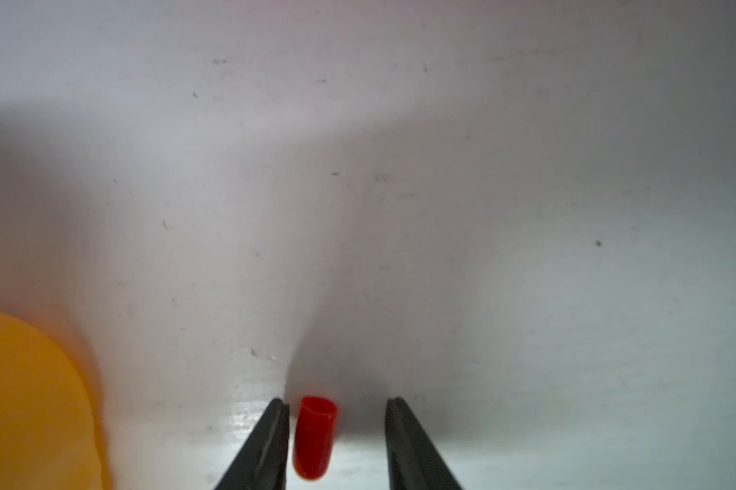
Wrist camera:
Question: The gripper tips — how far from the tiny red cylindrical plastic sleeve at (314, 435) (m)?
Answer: around 0.009 metres

